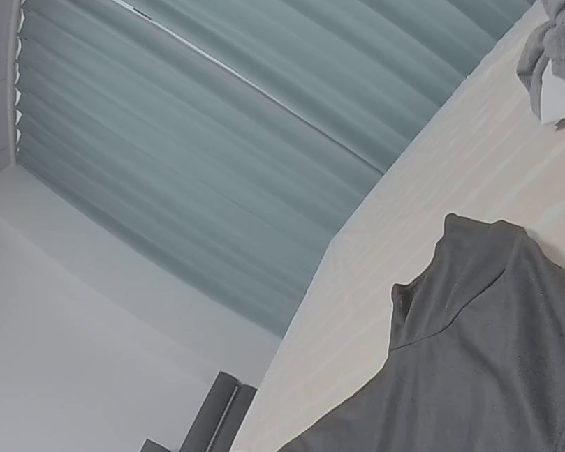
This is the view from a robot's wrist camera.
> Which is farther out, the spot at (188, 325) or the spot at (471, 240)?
The spot at (188, 325)
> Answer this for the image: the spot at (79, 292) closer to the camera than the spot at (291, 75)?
No
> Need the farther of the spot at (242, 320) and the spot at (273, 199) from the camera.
The spot at (242, 320)
